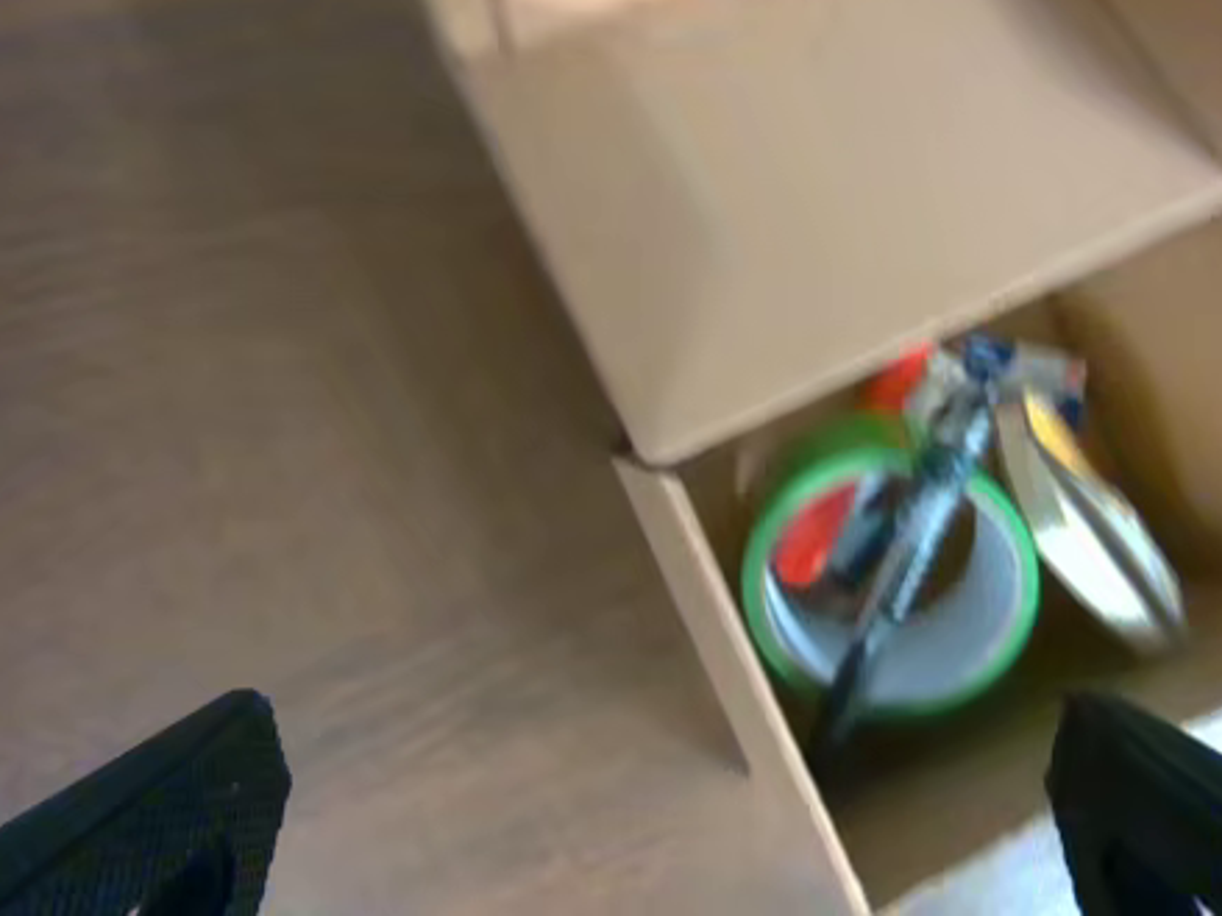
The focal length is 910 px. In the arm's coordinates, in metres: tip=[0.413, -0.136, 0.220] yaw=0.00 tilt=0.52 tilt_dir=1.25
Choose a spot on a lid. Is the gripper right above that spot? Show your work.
Lid: at (847, 121)
Spot straight below the gripper: (559, 536)
Offset right in the image ~ 0.075 m
Offset up in the image ~ 0.126 m
Image right, in the arm's axes = (cos(yaw), sin(yaw)) = (cos(0.00), sin(0.00)) = (1.000, 0.000)
Image up, in the arm's axes = (-sin(yaw), cos(yaw)) = (0.000, 1.000)
Move = offset right * image right + offset up * image up = 0.075 * (1.000, 0.000) + 0.126 * (0.000, 1.000) = (0.075, 0.126) m
Target = tip + move = (0.413, -0.136) + (0.075, 0.126) = (0.488, -0.010) m
Distance to move = sqrt(0.075**2 + 0.126**2) = 0.147 m
Lined up (within 0.02 m)? 0.147 >= 0.02, so no
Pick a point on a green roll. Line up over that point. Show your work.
Green roll: at (958, 647)
Spot straight below the gripper: (559, 536)
Offset right in the image ~ 0.124 m
Offset up in the image ~ -0.030 m
Image right, in the arm's axes = (cos(yaw), sin(yaw)) = (cos(0.00), sin(0.00)) = (1.000, 0.000)
Image up, in the arm's axes = (-sin(yaw), cos(yaw)) = (0.000, 1.000)
Move = offset right * image right + offset up * image up = 0.124 * (1.000, 0.000) + (-0.030) * (0.000, 1.000) = (0.124, -0.030) m
Target = tip + move = (0.413, -0.136) + (0.124, -0.030) = (0.537, -0.166) m
Distance to move = sqrt(0.124**2 + (-0.030)**2) = 0.128 m
Lined up before moving (within 0.02 m)? 0.128 >= 0.02, so no
